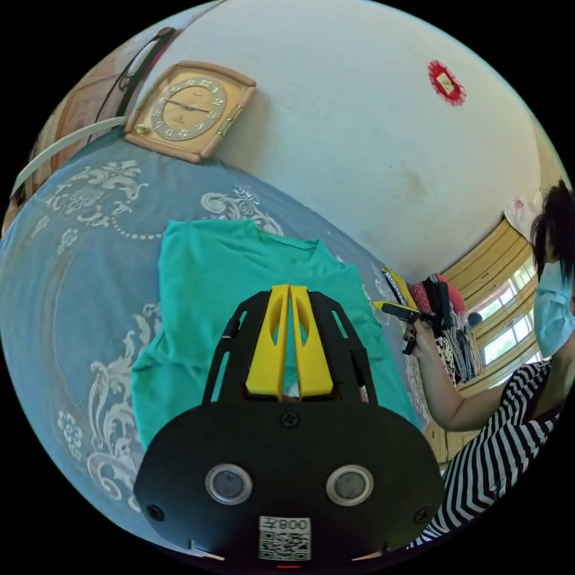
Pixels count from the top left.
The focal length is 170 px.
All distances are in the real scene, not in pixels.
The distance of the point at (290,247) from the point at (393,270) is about 46.8 in.
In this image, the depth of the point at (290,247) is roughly 17.7 in.
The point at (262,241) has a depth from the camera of 15.2 in.
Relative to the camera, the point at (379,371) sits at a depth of 14.9 in.
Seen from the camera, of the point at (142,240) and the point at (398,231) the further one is the point at (398,231).
